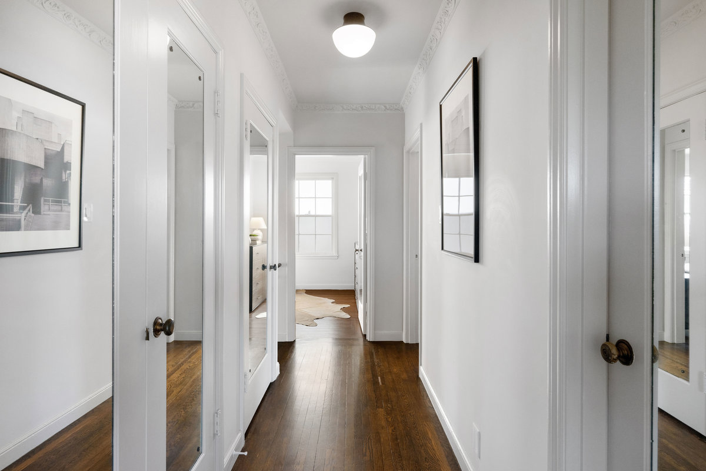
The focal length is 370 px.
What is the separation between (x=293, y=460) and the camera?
1.98 metres

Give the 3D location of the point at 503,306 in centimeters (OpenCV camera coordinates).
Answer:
(59, 28, 144)

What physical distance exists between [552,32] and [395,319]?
339cm

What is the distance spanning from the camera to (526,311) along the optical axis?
1255mm

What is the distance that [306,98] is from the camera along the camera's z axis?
3.85m

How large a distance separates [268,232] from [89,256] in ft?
6.78

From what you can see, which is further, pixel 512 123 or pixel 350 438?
pixel 350 438

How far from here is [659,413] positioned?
92 cm

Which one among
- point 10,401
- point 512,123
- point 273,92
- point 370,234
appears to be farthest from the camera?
point 370,234

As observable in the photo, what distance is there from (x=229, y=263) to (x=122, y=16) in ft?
3.94

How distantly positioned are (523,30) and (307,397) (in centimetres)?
255

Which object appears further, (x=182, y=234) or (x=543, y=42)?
(x=182, y=234)

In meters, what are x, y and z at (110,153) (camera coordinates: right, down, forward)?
(-0.62, -0.21, 0.95)

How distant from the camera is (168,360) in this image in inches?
52.2

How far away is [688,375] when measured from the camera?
2.67 feet

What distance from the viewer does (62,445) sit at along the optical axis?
78 centimetres

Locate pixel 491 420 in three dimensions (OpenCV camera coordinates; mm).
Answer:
(584, 778, 1566)

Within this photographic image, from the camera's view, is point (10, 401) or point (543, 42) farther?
point (543, 42)

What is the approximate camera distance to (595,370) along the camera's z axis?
105cm

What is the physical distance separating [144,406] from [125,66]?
990 mm

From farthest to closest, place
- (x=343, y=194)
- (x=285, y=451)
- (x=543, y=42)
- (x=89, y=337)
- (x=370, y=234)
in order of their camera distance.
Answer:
(x=343, y=194)
(x=370, y=234)
(x=285, y=451)
(x=543, y=42)
(x=89, y=337)

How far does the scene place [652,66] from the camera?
3.02 ft

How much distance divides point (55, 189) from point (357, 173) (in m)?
6.69
